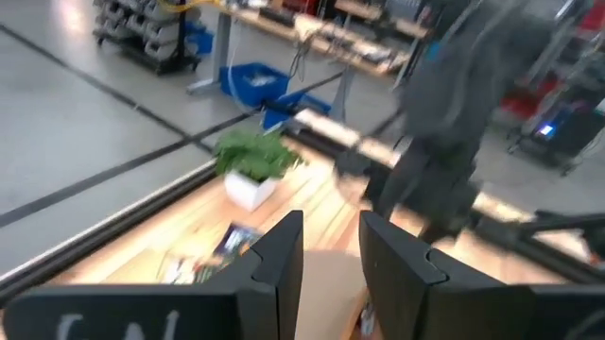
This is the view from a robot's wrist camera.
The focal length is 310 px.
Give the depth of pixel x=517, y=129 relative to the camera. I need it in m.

Maybe 3.542 m.

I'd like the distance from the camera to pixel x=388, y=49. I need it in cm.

About 222.5 cm.

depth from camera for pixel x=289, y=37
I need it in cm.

198.0 cm or so.

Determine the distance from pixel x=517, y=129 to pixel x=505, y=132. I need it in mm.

~147 mm

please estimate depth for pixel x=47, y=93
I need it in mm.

Its depth is about 2117 mm.

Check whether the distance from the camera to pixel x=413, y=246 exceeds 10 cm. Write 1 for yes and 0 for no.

0

